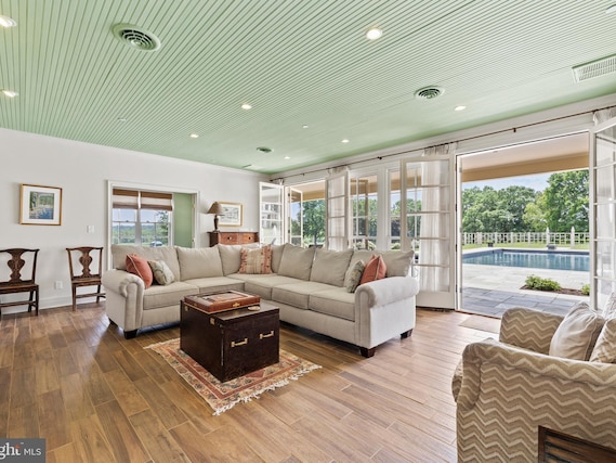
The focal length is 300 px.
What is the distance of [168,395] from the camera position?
2.10 meters

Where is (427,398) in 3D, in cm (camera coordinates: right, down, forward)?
(81, 113, 204)

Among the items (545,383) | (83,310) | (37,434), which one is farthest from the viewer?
(83,310)

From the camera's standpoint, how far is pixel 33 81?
294 cm

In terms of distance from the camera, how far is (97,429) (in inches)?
68.5

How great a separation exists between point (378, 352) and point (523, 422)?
5.71ft

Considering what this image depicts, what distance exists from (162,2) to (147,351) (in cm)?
276

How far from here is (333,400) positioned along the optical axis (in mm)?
2023

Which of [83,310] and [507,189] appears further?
[507,189]

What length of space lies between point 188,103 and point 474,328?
4138mm

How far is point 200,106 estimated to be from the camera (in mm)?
3473

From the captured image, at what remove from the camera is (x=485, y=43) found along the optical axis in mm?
2231

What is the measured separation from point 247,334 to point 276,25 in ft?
7.42

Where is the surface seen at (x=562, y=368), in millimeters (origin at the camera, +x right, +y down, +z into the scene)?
(921, 493, 1068)

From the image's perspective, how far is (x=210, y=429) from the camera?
1736 millimetres

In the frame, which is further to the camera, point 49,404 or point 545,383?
point 49,404

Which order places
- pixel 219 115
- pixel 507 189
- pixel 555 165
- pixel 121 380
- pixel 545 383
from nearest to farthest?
pixel 545 383
pixel 121 380
pixel 219 115
pixel 555 165
pixel 507 189

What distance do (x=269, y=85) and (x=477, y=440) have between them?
3048 millimetres

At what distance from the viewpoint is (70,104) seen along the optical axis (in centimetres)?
345

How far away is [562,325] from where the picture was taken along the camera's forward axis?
1473 mm

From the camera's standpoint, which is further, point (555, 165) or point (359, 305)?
point (555, 165)

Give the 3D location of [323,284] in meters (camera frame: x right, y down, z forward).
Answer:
(0.19, 0.65, 3.72)

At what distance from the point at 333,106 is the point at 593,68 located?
2.37 metres
